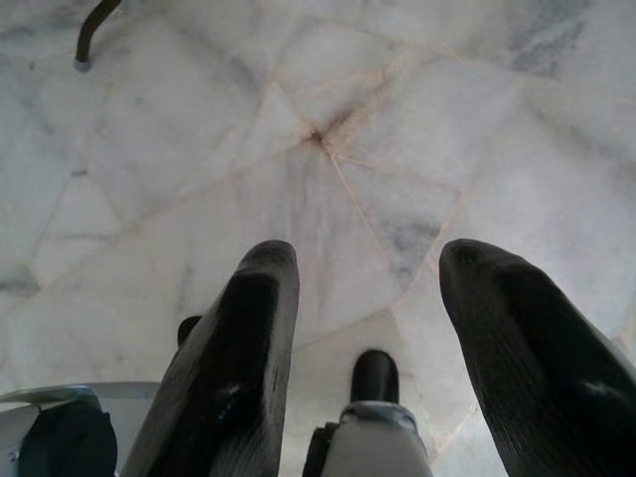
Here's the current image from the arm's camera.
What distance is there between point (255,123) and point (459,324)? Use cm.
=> 70.1 cm.
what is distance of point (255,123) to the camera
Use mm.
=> 742 mm.
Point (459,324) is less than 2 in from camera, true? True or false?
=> False.
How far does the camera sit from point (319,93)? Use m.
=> 0.729 m.
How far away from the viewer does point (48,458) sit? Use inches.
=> 10.1 in.
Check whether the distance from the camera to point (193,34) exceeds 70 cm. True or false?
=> True.
